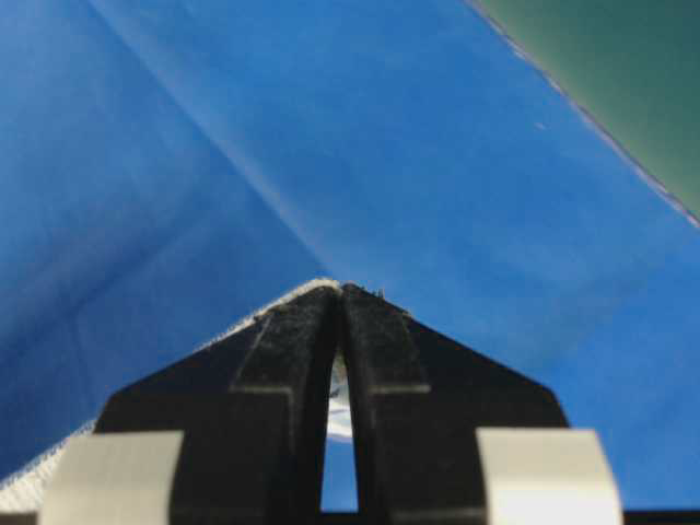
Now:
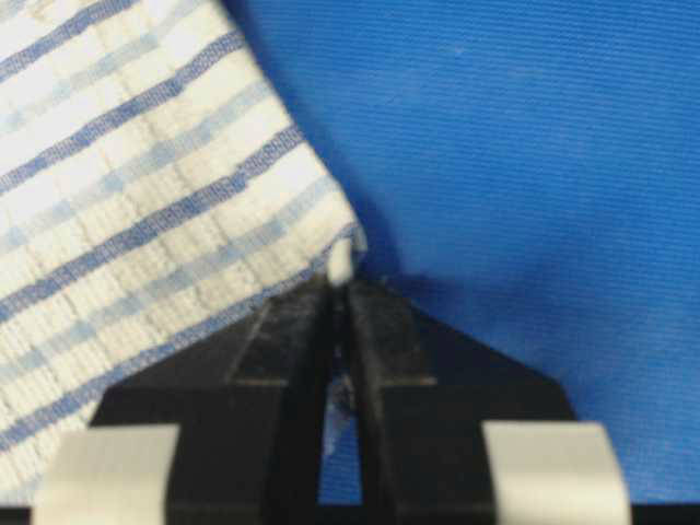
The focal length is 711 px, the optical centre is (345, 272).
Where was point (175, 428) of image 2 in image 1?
on the gripper
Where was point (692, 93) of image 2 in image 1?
[387, 166]
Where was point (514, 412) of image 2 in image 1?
on the gripper
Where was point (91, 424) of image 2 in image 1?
on the gripper
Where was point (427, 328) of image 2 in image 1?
on the gripper
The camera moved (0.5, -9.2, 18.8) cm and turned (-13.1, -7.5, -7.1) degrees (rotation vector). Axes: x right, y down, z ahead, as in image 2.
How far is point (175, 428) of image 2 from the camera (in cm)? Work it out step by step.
Match in image 1: it moves with the camera, so can't triangulate
Depth by eye ≈ 8.1 cm
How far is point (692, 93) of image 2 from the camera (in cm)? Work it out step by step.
Match in image 1: (387, 166)
Lens distortion: small
Without the rotation = (387, 166) rotated by (13.1, 7.5, 7.1) degrees = (512, 0)
Parallax in x = 512 - 692 = -180 px
Pixels from centre = 512 - 345 = 167 px
Depth = (focal length · move right - pixels from centre · move ahead) / parallax = (711 · 0.5 - 167 · 18.8) / (-180) = (355.5 - 3139.6) / (-180) = -2784.1 / (-180) = 15.5 cm
